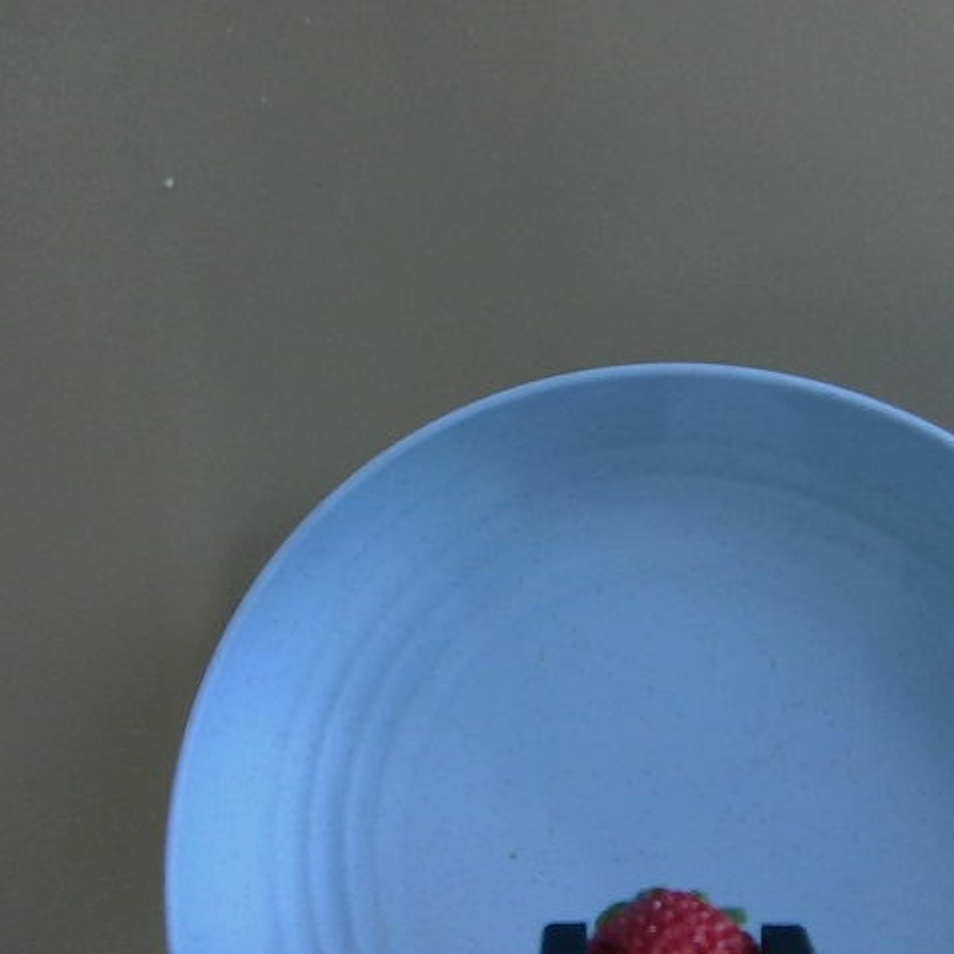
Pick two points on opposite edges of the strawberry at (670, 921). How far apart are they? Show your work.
Actual span ≈ 2.1 cm
Endpoints: (599, 921), (738, 921)
Span in the image = 738 − 599 = 139 px
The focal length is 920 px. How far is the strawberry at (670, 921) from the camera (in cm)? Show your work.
Depth = focal length × actual span / span in the image = 920 × 2.1 / 139 = 13.9 cm
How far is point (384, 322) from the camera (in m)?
0.234
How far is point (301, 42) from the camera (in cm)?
24.4
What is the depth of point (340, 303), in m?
0.237
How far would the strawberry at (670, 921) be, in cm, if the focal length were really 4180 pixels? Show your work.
Depth = focal length × actual span / span in the image = 4180 × 2.1 / 139 = 63.2 cm
